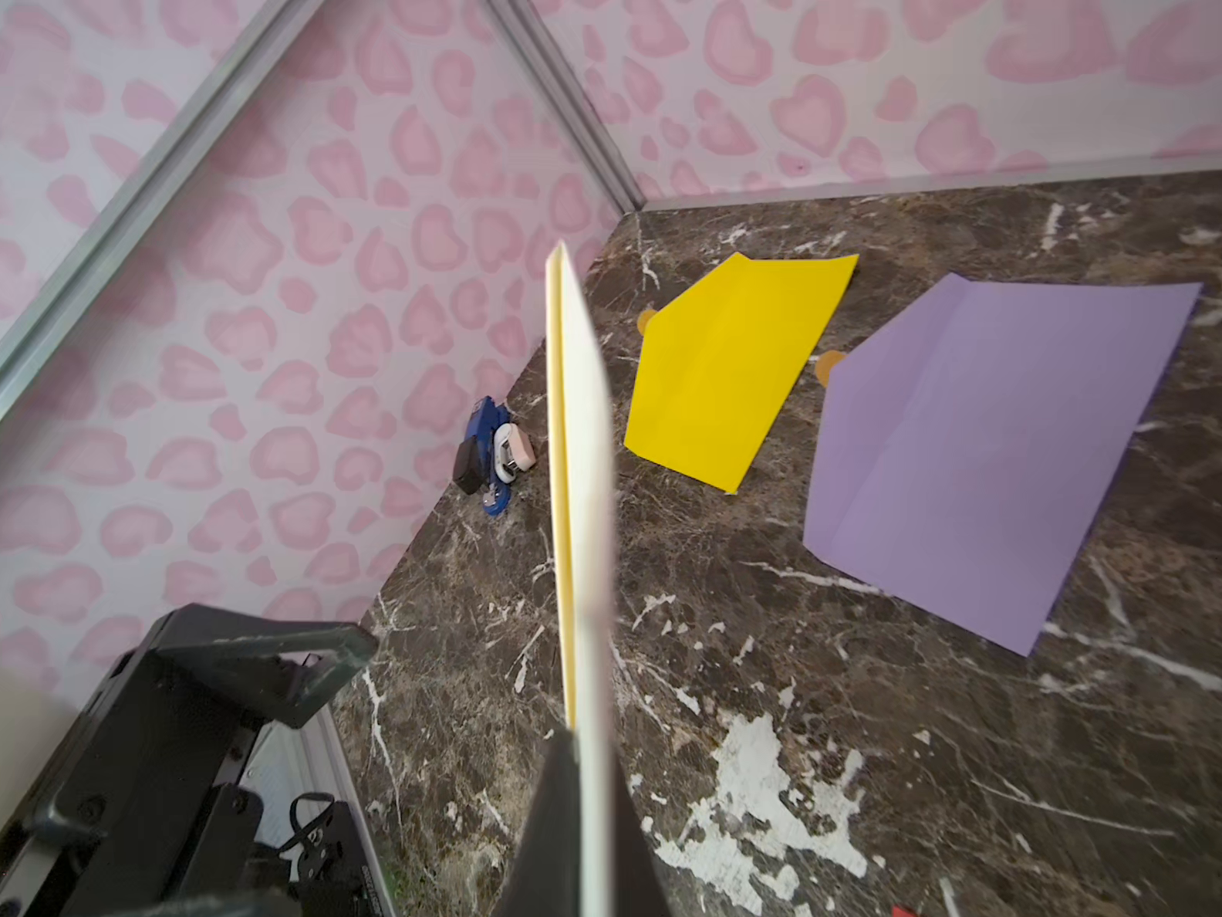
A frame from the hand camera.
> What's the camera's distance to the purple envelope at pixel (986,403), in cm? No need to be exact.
Approximately 33 centimetres
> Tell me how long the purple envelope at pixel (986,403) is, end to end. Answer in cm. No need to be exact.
Approximately 22 centimetres
